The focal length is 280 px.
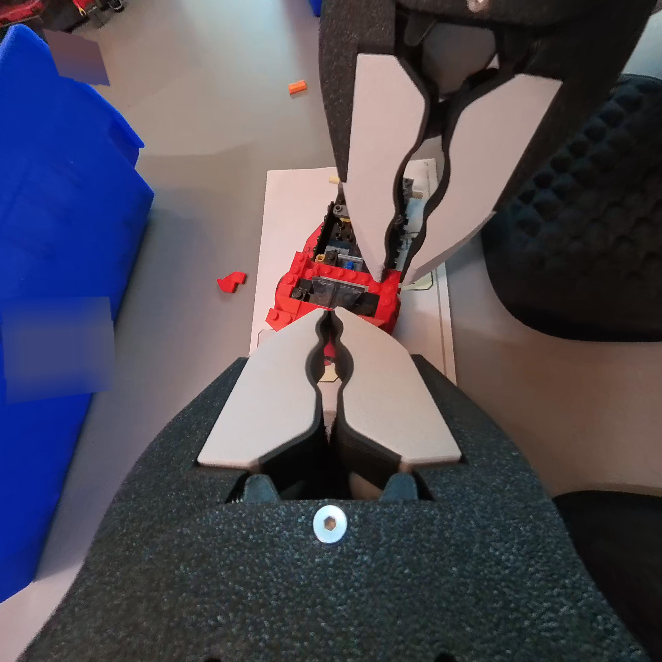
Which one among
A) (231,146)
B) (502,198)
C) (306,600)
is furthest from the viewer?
(231,146)

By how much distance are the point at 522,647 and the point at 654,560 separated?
5.55 inches

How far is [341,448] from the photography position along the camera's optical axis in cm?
7.6

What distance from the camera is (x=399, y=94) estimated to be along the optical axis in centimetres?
9.7

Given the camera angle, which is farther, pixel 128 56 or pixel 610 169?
pixel 128 56

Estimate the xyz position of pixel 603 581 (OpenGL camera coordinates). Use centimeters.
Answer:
(11.3, -10.4, -11.5)

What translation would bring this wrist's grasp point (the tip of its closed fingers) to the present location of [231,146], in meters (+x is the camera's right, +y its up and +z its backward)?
(-0.085, 0.149, -0.093)

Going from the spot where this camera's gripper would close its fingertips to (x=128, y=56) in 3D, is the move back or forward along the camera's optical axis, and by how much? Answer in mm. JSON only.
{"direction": "forward", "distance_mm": 147}

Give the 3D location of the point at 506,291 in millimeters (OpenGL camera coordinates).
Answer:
(104, 23, -165)

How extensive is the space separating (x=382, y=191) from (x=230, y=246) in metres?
0.13

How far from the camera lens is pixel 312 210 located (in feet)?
0.68

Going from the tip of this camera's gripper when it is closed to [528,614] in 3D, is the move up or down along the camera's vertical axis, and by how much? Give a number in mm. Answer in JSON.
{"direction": "down", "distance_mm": 50}

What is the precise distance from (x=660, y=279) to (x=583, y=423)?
0.08 m

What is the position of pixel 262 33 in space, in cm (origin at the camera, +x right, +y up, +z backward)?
(-6.8, 29.3, -27.4)

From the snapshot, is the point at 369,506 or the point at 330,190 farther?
the point at 330,190

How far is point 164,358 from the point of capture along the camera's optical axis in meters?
0.19

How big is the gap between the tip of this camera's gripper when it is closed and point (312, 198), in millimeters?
113

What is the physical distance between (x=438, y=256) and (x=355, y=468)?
104mm

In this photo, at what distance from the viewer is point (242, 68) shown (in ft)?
0.86

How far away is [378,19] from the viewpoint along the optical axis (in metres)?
0.09

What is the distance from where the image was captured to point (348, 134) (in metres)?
0.11

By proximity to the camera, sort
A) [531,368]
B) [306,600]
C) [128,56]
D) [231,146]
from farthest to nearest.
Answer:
1. [128,56]
2. [231,146]
3. [531,368]
4. [306,600]

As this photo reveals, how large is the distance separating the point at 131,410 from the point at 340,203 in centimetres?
19.5

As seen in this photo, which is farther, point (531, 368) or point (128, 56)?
point (128, 56)

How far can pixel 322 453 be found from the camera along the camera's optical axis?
15.7cm

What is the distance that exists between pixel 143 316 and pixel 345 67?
0.19m

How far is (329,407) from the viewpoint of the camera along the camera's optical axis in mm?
164
